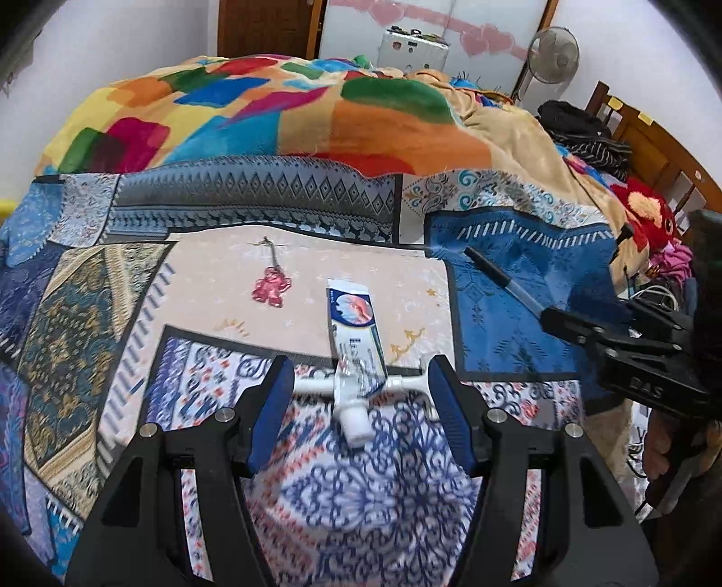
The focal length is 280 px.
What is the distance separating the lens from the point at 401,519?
10.9 cm

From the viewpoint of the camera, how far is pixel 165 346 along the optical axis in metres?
0.140

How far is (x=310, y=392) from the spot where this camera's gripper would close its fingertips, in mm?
34

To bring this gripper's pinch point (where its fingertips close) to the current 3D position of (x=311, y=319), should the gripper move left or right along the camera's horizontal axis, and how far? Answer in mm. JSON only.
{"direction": "left", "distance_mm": 30}

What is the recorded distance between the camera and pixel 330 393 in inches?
5.46

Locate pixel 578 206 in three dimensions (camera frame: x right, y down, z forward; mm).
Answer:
(295, -116, 278)

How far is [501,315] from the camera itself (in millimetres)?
194

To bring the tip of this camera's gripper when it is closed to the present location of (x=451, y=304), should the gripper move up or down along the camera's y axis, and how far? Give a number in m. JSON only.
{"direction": "up", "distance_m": 0.025}

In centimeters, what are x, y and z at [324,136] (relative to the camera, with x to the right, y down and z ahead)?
(-3.6, -15.2, 24.2)

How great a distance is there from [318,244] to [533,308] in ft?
0.675

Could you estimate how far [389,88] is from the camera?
0.917ft

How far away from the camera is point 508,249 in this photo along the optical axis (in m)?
0.260

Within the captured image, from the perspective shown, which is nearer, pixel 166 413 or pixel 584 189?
pixel 166 413

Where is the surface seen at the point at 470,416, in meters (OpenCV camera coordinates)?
(0.033, 0.038, 0.073)

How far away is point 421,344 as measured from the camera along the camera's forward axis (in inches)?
6.72

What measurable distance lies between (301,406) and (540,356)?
177mm

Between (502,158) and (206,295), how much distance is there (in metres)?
0.334

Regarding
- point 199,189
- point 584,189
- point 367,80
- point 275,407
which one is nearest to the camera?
point 275,407

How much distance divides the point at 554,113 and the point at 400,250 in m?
1.148

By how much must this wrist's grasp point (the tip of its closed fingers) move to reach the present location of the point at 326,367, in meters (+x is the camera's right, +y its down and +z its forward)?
(-0.020, 0.009, 0.023)

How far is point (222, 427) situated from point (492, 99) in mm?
1168

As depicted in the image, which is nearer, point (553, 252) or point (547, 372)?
point (547, 372)

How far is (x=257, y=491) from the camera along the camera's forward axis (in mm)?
108

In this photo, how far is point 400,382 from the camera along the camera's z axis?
13.9cm

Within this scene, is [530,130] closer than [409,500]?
No

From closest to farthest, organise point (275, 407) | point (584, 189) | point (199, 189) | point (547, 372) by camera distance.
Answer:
point (275, 407), point (547, 372), point (199, 189), point (584, 189)

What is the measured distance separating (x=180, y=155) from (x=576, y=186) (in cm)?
60.5
